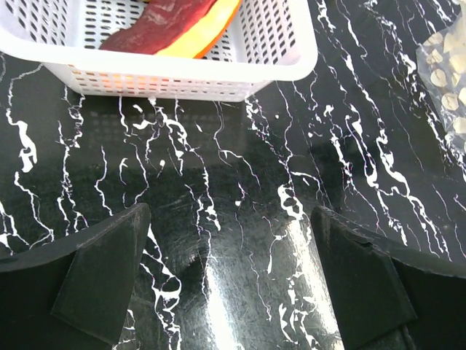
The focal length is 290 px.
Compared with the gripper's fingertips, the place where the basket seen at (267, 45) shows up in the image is higher.
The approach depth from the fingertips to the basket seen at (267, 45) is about 23cm.
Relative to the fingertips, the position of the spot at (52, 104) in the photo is higher.
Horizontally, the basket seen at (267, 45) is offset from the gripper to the right.
